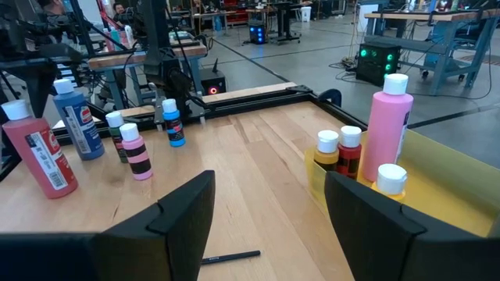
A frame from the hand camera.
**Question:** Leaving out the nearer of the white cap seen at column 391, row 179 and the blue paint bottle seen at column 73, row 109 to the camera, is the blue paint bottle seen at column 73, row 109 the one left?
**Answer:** yes

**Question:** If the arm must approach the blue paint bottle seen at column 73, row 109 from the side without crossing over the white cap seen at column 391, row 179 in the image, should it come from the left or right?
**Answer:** left

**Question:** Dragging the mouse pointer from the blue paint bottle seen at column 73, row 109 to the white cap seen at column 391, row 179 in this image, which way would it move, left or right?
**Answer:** right

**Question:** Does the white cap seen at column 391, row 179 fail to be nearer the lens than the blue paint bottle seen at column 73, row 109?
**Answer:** no

